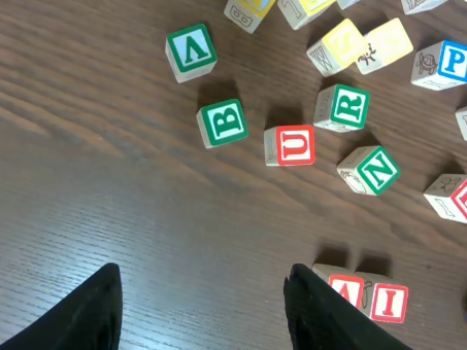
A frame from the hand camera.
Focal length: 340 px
> Pushing the block at (x=442, y=67) over toward the wooden cube at (x=369, y=171): right or left, camera view?
(A) left
(B) right
(A)
> If you widened the canvas to add room next to the wooden cube at (x=369, y=171) on the side away from the block at (x=442, y=67), which edge would you extend, right or left?
(A) right
(B) left
(B)
> If objects in the photo were listed from top to bottom, which of the block at (x=442, y=67) or the wooden cube at (x=369, y=171) would come later?
(A) the block
(B) the wooden cube
(B)
